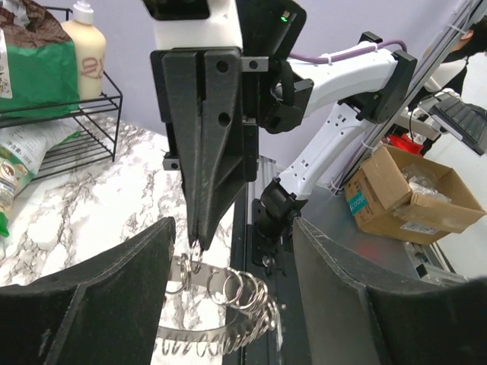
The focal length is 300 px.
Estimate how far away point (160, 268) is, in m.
0.12
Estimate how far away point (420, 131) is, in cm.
84.7
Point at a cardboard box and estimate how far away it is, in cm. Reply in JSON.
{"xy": [386, 208], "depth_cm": 77.2}
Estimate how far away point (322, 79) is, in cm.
37.5
